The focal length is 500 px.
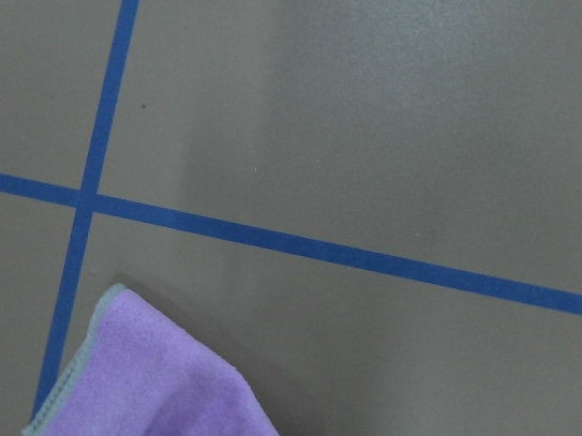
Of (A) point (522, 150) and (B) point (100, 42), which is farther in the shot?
(B) point (100, 42)

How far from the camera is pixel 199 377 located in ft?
0.809

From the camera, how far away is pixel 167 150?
0.271 m

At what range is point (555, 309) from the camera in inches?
9.89

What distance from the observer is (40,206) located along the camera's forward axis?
0.277 m

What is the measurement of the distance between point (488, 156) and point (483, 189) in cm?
1.7

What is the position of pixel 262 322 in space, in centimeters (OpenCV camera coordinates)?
(-1.5, 5.6, 26.4)

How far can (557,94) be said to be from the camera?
0.255 meters

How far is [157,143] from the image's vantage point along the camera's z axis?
10.71 inches

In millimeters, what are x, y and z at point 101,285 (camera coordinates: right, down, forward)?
(-105, 37, 273)

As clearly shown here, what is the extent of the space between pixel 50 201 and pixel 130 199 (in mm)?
46

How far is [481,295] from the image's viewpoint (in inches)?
10.02

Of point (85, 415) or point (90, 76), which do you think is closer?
point (85, 415)

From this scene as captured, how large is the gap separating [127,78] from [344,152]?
127 mm

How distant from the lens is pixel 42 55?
0.916ft

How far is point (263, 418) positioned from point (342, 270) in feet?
0.274

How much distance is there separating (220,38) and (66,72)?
3.51 inches

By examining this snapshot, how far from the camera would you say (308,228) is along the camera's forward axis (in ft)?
0.864

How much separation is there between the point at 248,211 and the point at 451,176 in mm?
108

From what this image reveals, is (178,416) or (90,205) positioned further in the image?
(90,205)

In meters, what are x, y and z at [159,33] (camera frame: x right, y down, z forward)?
(-0.073, -0.102, 0.274)
